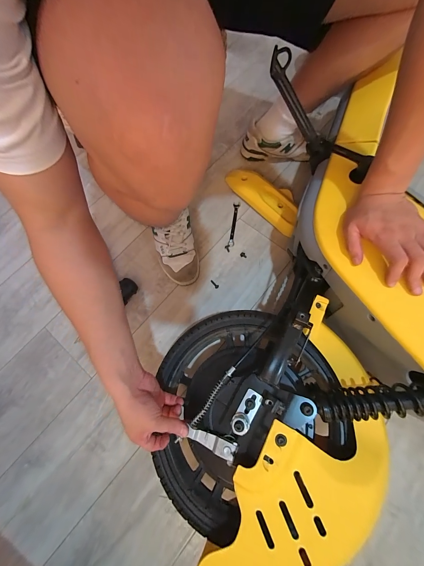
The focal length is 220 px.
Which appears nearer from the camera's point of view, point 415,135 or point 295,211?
point 415,135

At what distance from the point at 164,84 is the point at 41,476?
0.756 metres

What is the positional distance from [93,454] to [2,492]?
0.207 metres

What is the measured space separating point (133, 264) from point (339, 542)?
0.666 m

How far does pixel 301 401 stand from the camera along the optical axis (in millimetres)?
318

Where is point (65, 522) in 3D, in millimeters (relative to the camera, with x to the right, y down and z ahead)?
(-314, 512, 475)

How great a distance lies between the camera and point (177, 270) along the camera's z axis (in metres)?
0.596

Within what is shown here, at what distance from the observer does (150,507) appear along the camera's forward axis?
0.478m

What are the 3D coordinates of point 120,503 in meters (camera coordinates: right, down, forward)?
(-0.198, 0.476, 0.481)

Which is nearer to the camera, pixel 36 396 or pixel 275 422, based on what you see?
pixel 275 422

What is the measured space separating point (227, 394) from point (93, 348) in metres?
0.222

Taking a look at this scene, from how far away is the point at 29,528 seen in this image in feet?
1.556

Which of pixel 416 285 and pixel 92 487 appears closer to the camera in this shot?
pixel 416 285

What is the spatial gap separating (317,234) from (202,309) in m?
0.339

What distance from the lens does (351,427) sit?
343mm

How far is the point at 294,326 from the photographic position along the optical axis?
37.4 cm

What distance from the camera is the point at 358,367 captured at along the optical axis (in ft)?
1.208

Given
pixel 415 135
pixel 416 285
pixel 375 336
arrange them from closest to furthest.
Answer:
pixel 415 135, pixel 416 285, pixel 375 336

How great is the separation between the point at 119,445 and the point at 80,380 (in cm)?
18.4

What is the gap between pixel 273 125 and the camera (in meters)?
0.605

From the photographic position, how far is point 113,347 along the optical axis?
1.055 feet

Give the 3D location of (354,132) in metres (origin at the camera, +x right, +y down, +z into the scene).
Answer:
(0.279, -0.295, 0.435)

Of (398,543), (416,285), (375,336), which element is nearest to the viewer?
(416,285)
